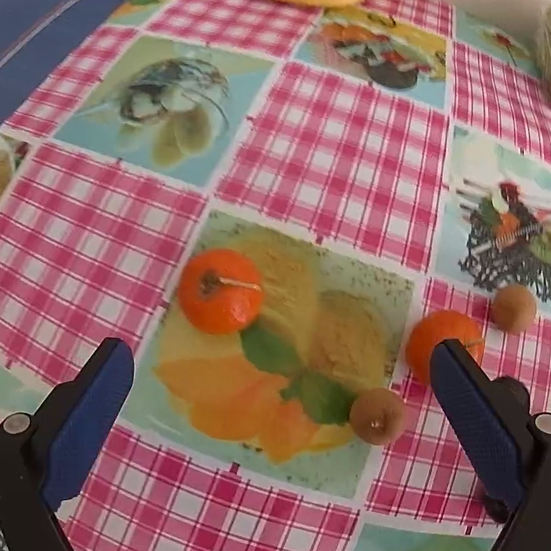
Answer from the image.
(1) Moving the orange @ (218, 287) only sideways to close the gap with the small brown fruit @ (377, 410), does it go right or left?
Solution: Right
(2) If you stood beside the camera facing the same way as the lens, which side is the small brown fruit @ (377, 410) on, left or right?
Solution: Right
